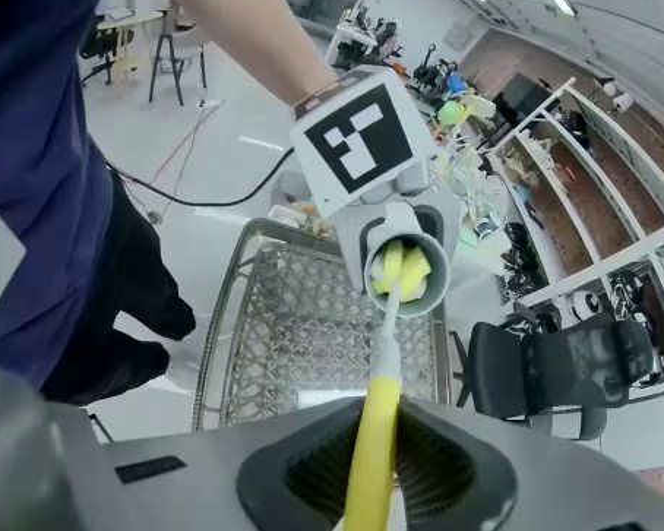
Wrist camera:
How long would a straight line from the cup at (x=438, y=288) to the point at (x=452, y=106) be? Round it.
81 cm
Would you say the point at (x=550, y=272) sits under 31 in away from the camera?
no
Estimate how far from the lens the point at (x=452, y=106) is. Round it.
63 cm
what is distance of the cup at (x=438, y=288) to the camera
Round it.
19 cm
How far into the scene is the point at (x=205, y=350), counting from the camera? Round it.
41 cm
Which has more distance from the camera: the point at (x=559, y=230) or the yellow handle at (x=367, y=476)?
the point at (x=559, y=230)
